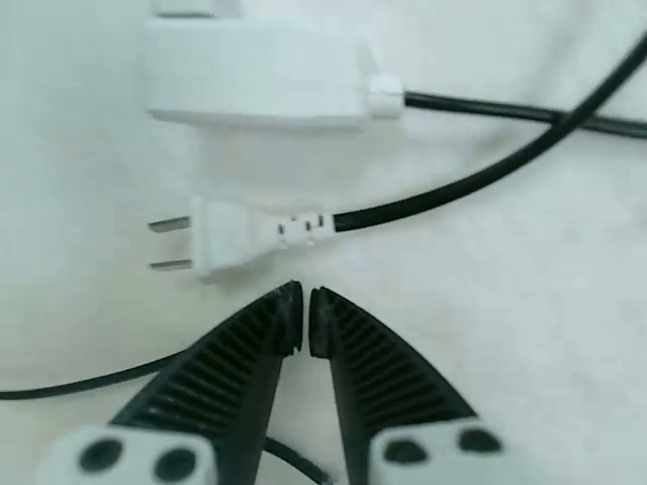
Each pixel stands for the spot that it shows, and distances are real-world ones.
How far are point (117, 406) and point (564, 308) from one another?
0.499 feet

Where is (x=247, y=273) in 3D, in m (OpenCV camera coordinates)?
(-0.026, 0.009, 0.139)

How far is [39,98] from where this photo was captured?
139 mm

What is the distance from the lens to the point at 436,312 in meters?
0.13

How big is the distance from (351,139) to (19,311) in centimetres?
13.5

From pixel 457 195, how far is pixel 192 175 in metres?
0.08

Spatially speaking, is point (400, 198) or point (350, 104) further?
point (400, 198)

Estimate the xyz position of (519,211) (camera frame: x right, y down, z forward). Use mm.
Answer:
(47, -8, 117)

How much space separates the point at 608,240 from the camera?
0.11m

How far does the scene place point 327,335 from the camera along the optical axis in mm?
116

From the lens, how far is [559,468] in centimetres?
13.3

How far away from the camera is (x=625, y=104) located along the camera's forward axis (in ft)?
0.34

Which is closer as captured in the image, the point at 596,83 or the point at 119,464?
the point at 119,464

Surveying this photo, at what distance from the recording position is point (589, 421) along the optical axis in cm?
12.8

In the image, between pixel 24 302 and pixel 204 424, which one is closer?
pixel 204 424

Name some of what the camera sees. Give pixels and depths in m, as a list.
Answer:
- white outlet block (258, 76): 0.093 m
- loose white two-prong plug (227, 237): 0.137 m

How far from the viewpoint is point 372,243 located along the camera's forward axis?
12.8cm

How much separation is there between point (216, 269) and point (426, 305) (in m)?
0.06
